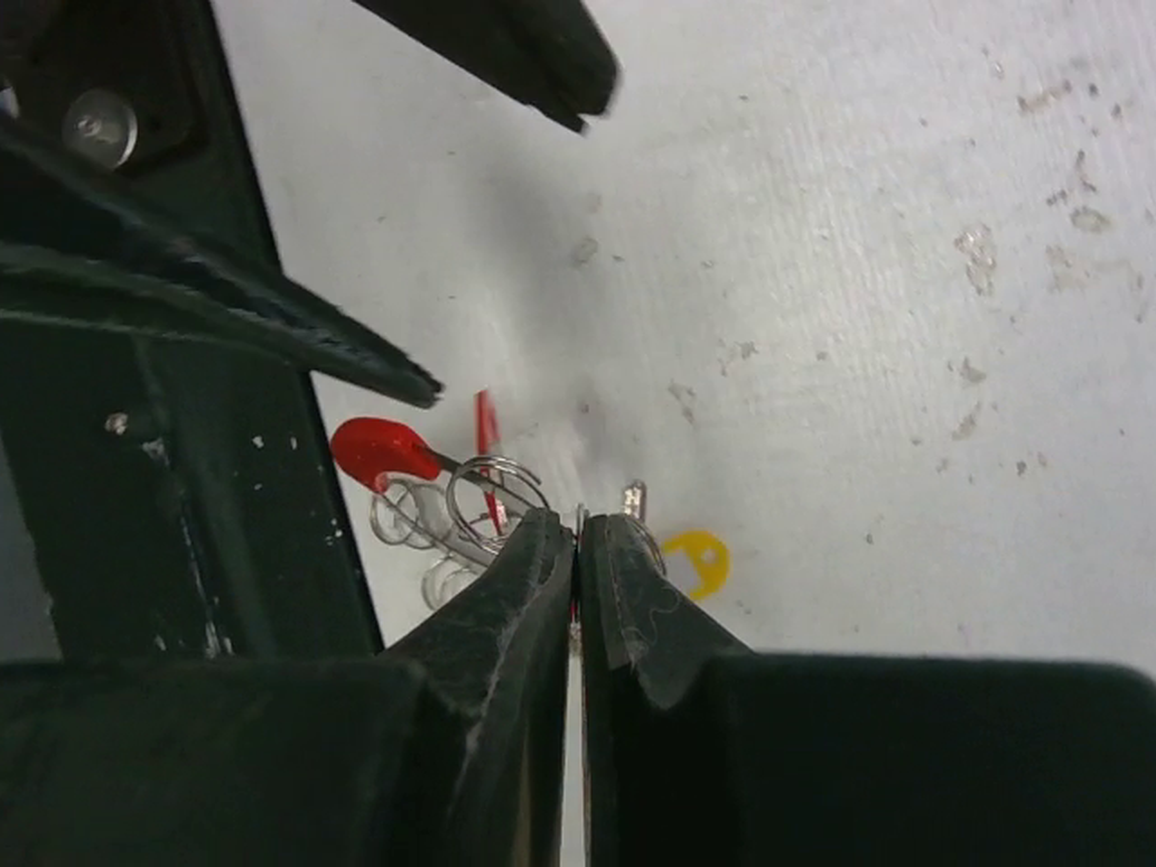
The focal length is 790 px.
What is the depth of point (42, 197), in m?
0.073
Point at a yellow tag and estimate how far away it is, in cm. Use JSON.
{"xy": [705, 551], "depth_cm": 26.0}
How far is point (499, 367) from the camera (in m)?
0.270
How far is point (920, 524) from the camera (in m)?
0.246
